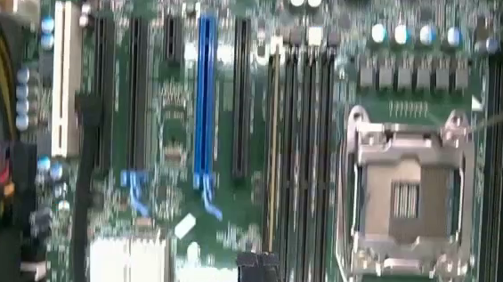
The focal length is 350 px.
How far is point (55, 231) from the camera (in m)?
0.21
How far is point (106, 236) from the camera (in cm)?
21.3
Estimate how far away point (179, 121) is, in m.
0.21
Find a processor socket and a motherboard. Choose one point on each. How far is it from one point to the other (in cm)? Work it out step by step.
Processor socket: at (406, 180), depth ≈ 20.0 cm
Motherboard: at (296, 96), depth ≈ 20.3 cm
Gap in the image plane ≈ 7.9 cm
Depth gap = 20.3 - 20.0 = 0.3 cm
Distance = √(gap in the image plane² + depth gap²) = √(7.9² + 0.3²) = 7.9 cm
